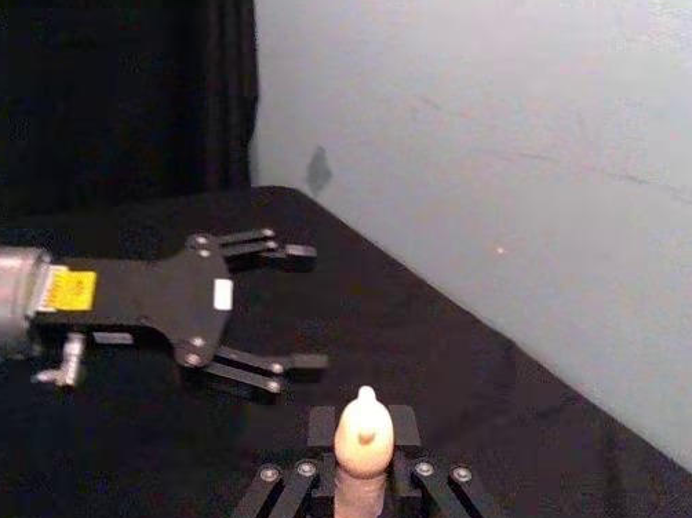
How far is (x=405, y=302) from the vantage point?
1.789ft

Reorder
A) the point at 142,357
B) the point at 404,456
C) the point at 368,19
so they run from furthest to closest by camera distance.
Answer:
the point at 368,19 → the point at 142,357 → the point at 404,456

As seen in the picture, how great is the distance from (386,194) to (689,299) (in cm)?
33.6

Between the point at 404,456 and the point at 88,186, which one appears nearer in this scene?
the point at 404,456

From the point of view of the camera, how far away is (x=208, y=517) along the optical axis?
32.4 cm

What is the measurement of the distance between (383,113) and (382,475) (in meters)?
0.504

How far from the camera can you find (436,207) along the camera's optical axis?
556 millimetres

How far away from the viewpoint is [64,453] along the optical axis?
35.7cm

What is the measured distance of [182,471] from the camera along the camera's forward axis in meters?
0.353

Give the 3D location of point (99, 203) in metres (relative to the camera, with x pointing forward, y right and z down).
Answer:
(0.846, -0.389, -0.088)

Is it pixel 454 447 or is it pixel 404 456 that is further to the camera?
pixel 454 447

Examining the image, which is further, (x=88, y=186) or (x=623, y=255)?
(x=88, y=186)

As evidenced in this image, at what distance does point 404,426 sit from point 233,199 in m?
0.643

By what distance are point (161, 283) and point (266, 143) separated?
0.617 metres

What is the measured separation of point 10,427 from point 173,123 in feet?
1.932

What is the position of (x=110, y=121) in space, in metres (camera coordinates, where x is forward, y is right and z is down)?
(0.807, -0.355, -0.208)

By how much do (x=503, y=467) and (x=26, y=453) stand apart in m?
0.317

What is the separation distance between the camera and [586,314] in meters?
0.430

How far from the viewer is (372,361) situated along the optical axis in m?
0.459

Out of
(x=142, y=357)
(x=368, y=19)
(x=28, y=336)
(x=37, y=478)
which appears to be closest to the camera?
(x=28, y=336)

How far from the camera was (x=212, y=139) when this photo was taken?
0.860 meters

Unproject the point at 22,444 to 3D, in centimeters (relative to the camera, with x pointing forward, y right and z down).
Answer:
(36.0, -21.8, 12.5)

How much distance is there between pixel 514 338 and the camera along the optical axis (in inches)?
19.60
